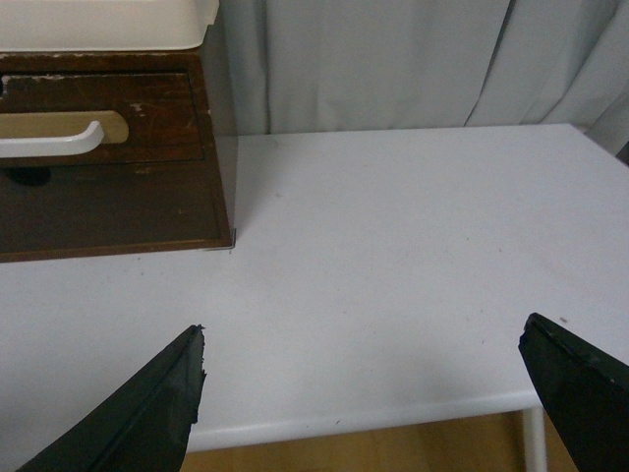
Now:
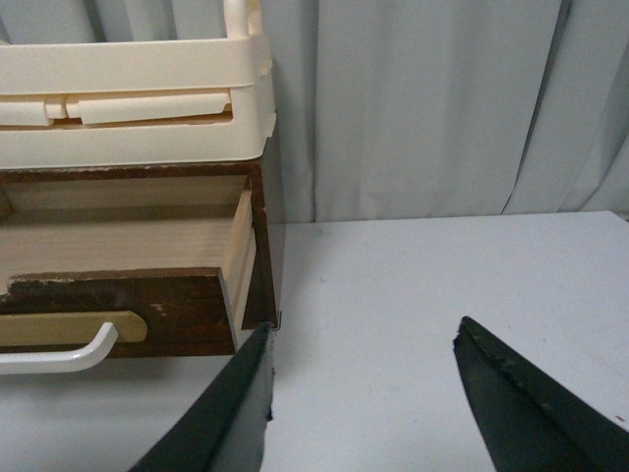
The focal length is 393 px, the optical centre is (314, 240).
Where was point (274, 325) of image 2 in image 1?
[228, 244]
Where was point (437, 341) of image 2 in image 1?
[398, 254]
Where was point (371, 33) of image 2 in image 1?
out of view
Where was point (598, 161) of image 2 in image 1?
[565, 69]
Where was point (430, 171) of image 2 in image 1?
[394, 76]
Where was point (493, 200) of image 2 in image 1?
[458, 110]
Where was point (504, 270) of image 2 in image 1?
[465, 184]
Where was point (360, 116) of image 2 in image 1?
[318, 7]
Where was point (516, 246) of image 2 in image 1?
[477, 159]
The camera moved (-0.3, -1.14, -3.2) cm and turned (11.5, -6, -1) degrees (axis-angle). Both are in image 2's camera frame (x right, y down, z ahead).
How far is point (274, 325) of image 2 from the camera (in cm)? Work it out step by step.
Same point in image 1: (228, 244)
Lens distortion: small
Corrected for the turn = (228, 244) rotated by (-11.5, 6, 1) degrees = (268, 322)
Disparity in x = 268 - 274 = -6 px, too small to triangulate
Depth ≈ 48.3 cm
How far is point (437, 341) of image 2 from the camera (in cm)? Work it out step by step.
Same point in image 1: (398, 254)
Lens distortion: small
Corrected for the turn = (398, 254) rotated by (-11.5, 6, 1) degrees = (444, 338)
Disparity in x = 444 - 437 = 7 px, too small to triangulate
Depth ≈ 48.3 cm
